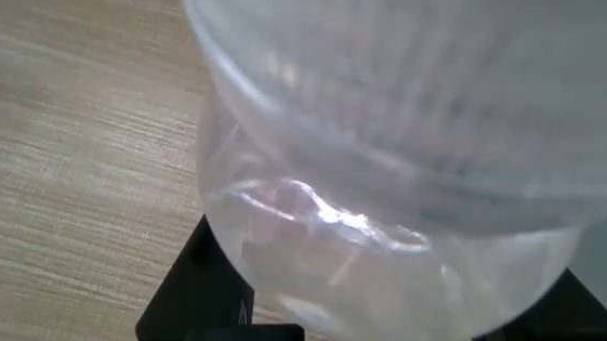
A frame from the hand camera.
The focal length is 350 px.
| the spot at (126,50) depth (from camera) | 26.8 cm |
| distance from camera to the spot at (34,120) | 25.0 cm |
| camera range to the spot at (145,109) | 25.2 cm |
| the spot at (182,40) depth estimate | 26.9 cm |
